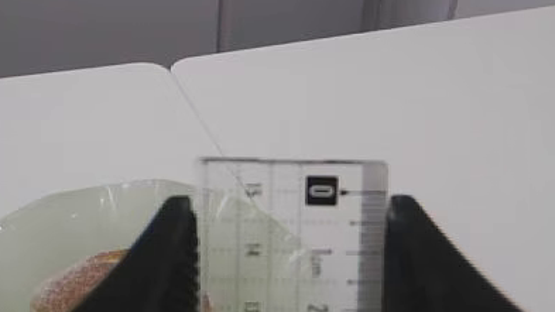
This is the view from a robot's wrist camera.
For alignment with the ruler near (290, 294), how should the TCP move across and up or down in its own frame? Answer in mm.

Right: 0 mm; down: 6 mm.

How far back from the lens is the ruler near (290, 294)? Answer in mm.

112 mm.

